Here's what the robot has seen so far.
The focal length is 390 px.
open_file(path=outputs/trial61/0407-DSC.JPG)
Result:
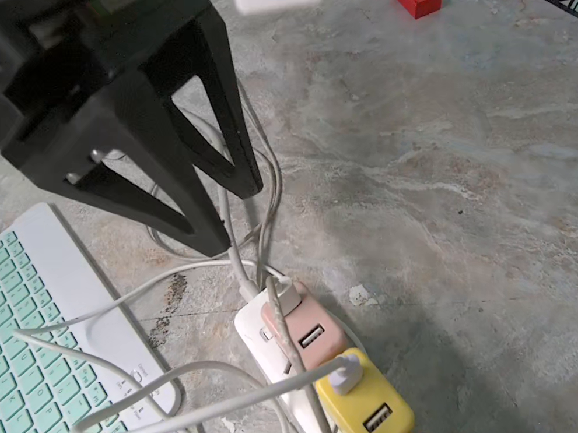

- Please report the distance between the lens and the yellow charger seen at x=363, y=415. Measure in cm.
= 15.6
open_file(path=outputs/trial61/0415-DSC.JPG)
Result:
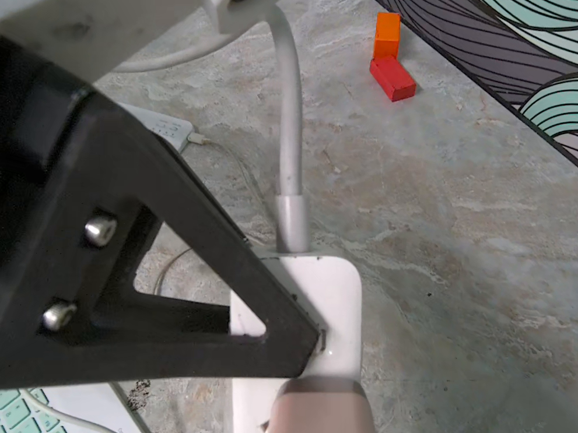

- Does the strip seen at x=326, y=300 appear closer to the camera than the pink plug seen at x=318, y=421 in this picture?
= nope
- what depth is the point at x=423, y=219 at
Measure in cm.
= 34.9
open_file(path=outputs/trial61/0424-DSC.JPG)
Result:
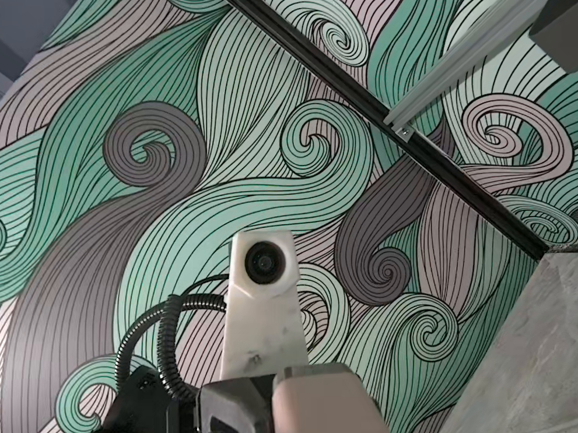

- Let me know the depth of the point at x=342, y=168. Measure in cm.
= 77.8
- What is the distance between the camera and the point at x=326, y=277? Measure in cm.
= 75.5
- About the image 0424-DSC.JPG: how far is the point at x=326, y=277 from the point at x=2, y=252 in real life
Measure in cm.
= 57.1
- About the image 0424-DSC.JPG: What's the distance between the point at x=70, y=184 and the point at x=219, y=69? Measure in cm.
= 33.0
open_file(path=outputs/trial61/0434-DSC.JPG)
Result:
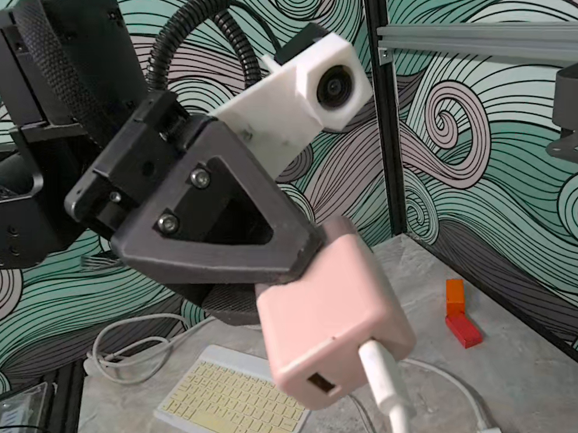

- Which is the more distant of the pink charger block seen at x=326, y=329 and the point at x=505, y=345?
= point at x=505, y=345
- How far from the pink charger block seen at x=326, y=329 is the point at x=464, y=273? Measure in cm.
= 73.6
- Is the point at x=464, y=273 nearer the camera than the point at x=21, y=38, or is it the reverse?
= point at x=21, y=38
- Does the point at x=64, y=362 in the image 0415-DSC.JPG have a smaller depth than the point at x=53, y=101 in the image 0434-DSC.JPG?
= yep
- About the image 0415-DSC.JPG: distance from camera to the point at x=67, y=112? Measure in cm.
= 8.9
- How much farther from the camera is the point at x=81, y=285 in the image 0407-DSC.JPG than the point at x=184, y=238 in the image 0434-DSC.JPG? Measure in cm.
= 15.8
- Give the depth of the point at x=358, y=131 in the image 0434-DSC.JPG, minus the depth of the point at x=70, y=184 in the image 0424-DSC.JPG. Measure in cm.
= 11.7
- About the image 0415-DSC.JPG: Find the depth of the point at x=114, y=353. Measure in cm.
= 9.8
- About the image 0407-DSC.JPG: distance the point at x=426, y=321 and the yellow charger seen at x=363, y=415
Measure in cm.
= 10.0
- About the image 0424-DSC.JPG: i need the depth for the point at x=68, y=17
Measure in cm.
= 75.9
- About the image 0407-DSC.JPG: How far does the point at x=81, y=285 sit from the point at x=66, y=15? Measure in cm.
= 22.9
